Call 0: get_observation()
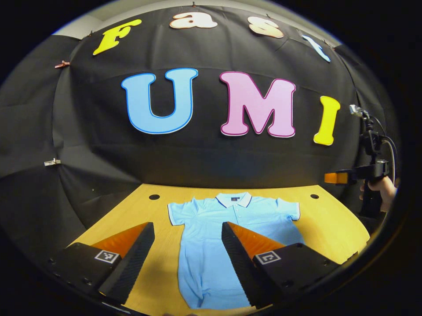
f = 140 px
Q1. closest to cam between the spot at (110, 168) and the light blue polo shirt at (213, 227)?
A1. the light blue polo shirt at (213, 227)

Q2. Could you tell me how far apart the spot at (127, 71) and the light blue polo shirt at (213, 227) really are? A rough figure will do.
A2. 80 centimeters

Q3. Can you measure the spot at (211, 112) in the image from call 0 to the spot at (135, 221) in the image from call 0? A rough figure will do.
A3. 54 centimeters

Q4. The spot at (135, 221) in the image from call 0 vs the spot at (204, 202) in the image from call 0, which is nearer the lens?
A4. the spot at (135, 221) in the image from call 0

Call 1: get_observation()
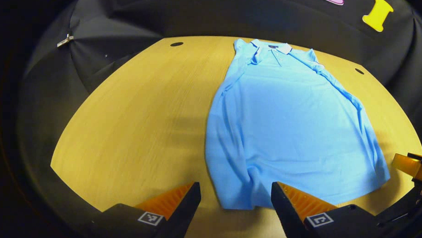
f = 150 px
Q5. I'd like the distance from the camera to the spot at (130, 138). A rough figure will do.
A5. 21 centimeters

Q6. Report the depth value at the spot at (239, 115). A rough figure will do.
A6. 24 centimeters

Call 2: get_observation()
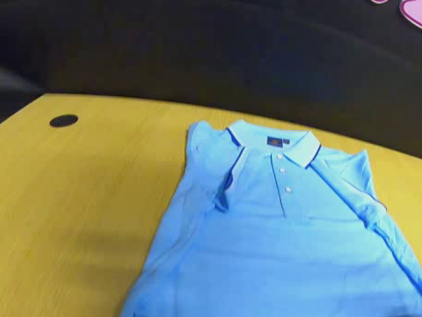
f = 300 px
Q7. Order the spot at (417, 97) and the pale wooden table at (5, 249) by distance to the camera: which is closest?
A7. the pale wooden table at (5, 249)

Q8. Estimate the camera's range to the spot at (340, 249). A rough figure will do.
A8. 30 centimeters

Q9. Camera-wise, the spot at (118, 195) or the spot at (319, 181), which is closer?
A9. the spot at (118, 195)

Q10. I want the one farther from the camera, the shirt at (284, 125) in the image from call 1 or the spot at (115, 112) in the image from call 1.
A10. the spot at (115, 112) in the image from call 1

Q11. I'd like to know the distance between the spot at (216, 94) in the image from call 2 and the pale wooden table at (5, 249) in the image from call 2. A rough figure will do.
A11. 45 centimeters

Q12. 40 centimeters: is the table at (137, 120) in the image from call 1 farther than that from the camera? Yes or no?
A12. no

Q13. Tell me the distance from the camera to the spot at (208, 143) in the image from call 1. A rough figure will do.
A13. 20 centimeters

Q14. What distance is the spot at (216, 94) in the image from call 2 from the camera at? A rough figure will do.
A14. 56 centimeters

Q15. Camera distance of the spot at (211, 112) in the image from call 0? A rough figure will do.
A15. 53 centimeters

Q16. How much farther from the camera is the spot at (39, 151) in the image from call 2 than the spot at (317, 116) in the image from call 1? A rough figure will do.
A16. 18 centimeters

